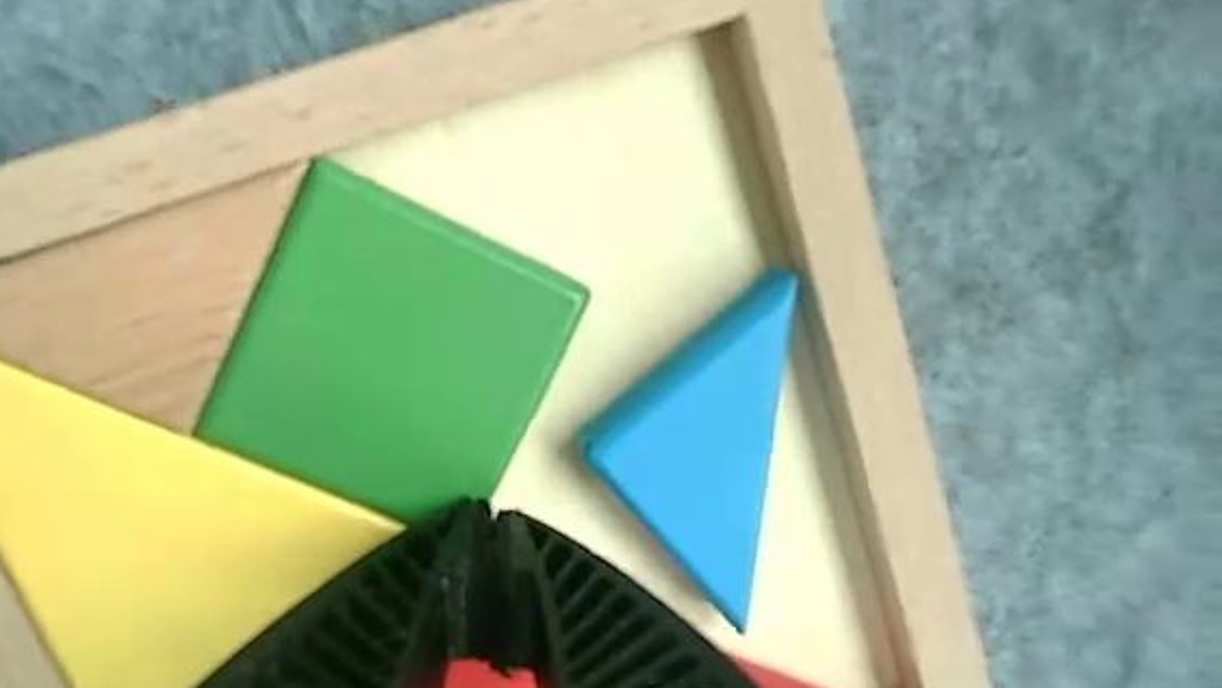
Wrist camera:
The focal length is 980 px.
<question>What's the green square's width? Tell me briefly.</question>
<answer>Approximately 3.5 cm.</answer>
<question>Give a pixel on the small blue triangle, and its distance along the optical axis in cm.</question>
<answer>(713, 437), 12.1 cm</answer>
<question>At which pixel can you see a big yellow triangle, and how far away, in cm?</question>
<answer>(116, 545), 11.3 cm</answer>
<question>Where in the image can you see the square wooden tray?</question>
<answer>(333, 90)</answer>
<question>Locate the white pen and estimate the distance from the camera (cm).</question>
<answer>The camera can't see the white pen from here.</answer>
